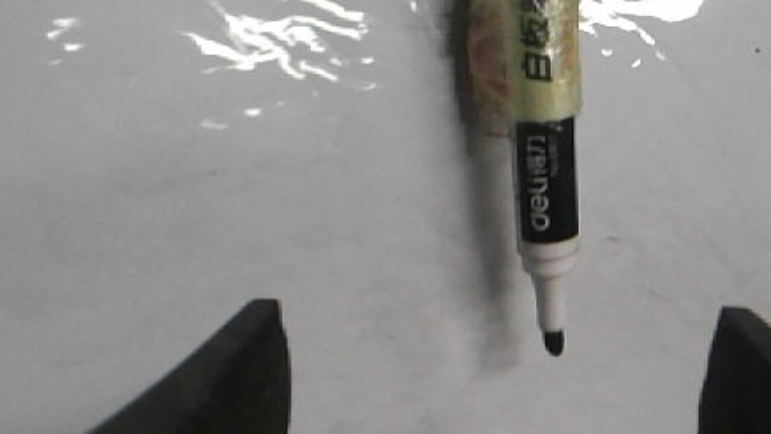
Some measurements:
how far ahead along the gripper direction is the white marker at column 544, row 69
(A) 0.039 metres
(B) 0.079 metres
(B) 0.079 metres

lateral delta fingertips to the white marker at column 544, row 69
Right: 0.010 metres

